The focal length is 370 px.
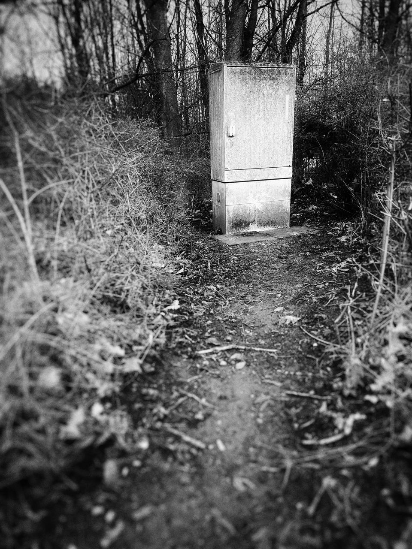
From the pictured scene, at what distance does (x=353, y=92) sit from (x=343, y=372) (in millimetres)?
5128

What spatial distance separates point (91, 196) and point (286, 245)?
3.43 metres

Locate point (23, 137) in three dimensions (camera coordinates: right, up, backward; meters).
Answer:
(-1.37, 1.03, -2.78)

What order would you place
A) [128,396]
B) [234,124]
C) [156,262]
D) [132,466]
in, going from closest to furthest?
[132,466]
[128,396]
[156,262]
[234,124]

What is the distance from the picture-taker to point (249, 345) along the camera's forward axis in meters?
3.47

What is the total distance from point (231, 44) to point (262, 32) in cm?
269

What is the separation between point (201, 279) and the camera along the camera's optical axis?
486 centimetres

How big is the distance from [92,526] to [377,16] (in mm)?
5342

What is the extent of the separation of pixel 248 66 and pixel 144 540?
20.5ft

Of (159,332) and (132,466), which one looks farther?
(159,332)

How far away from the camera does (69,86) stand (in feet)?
11.1

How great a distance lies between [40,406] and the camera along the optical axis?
6.36ft

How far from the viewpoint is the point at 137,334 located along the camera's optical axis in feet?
10.4

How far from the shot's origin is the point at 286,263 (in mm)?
5250

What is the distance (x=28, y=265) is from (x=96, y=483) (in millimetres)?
1463

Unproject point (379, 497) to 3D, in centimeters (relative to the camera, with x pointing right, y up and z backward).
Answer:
(86, -111, -184)

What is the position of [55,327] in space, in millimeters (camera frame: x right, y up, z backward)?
(-984, -344, -2420)

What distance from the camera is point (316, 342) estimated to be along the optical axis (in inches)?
133

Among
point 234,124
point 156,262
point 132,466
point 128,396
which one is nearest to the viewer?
point 132,466

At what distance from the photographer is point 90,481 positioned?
192 cm

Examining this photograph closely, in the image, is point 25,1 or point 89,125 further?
point 89,125

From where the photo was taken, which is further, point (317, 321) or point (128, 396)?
point (317, 321)

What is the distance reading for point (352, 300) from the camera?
3.74 m
